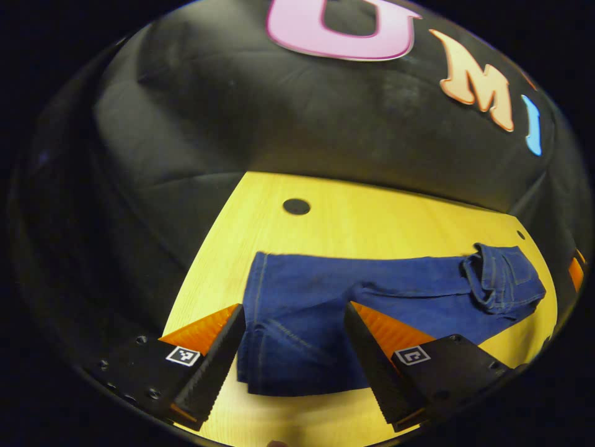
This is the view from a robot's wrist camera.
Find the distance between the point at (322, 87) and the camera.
The estimated depth of the point at (322, 87) from the camera is 30 cm.
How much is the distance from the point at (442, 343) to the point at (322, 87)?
Between the point at (442, 343) and the point at (322, 87), the distance is 44 cm.
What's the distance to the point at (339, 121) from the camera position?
The point at (339, 121) lies at roughly 36 cm from the camera.
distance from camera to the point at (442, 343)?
Measured from the camera, the point at (442, 343) is 6 cm away.
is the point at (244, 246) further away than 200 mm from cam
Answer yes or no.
Yes.
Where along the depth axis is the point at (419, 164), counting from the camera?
Measured from the camera, the point at (419, 164) is 41 cm away.
